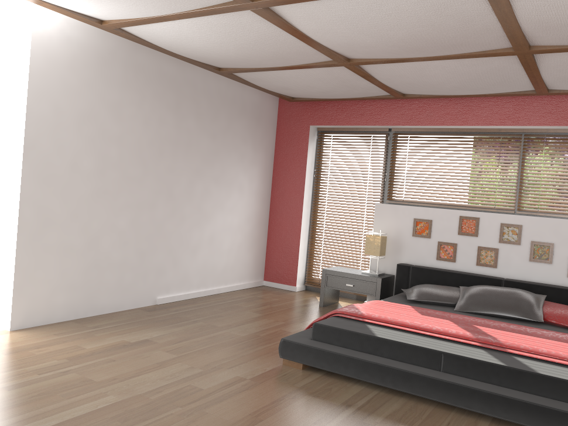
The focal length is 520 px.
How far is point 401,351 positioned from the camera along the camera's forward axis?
337 centimetres

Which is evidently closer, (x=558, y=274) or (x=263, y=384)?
(x=263, y=384)

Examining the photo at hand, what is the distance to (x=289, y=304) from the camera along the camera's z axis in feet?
18.9

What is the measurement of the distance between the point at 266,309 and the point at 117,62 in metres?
2.79

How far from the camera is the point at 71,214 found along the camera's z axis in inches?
170

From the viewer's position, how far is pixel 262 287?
6653 mm

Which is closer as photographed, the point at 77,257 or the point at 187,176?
the point at 77,257

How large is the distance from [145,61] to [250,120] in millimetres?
1724

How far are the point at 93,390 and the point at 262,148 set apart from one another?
407 cm

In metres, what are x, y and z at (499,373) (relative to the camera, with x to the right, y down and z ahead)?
(1.27, 0.94, 3.05)

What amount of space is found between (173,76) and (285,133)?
6.39ft

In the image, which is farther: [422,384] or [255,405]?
[422,384]

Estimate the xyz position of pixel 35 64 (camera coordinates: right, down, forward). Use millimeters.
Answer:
(-1872, -1118, 3923)

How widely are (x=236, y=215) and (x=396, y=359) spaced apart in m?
3.24

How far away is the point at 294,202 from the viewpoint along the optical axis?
21.7 feet

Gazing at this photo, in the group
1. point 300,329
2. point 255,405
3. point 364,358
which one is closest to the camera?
point 255,405

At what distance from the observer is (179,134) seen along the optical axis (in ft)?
17.3

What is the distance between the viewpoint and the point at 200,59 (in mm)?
4686

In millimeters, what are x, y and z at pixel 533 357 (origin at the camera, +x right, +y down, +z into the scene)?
(1551, 897, 3217)

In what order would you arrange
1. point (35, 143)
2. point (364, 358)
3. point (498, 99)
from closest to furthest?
point (364, 358), point (35, 143), point (498, 99)

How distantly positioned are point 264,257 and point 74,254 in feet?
9.46

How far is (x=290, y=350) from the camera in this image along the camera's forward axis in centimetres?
363

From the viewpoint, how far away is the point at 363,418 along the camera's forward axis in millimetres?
2894
